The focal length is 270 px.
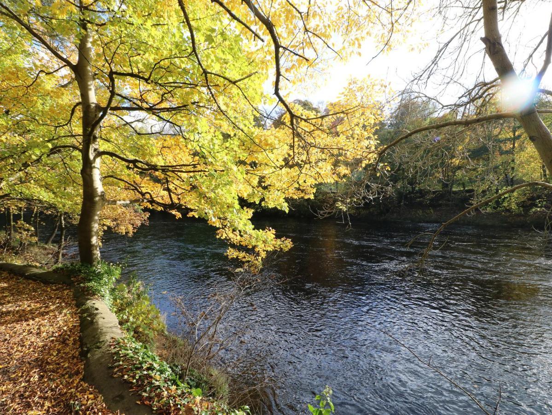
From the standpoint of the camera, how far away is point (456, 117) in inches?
151

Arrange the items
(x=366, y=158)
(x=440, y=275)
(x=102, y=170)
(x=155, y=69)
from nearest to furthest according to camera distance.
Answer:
(x=366, y=158) < (x=155, y=69) < (x=102, y=170) < (x=440, y=275)

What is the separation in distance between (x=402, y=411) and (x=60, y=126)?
33.2 ft

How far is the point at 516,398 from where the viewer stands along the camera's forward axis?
5.89 metres

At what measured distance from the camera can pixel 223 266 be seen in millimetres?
14961

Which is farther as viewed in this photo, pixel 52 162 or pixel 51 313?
pixel 52 162

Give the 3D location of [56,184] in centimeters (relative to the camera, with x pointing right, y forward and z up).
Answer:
(-689, 837, 73)

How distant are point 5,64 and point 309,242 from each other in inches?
695

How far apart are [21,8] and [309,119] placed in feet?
14.9

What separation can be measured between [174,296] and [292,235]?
13412 millimetres

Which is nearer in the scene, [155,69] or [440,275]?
[155,69]

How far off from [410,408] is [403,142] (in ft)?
18.5

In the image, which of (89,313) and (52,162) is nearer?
(89,313)

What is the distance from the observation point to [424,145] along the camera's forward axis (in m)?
3.69

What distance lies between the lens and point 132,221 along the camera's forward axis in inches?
605

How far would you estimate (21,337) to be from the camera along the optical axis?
455 cm

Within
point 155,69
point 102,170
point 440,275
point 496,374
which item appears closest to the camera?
point 155,69

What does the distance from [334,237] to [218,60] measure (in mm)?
18853

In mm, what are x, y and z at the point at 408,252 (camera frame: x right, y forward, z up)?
(8283, 16625, -2833)

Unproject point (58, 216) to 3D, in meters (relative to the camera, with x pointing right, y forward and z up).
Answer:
(-10.35, 12.67, -0.45)

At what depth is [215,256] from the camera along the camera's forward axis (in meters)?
16.8

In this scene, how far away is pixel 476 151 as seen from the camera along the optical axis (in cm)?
2273

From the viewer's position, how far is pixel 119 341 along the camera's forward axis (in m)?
4.27
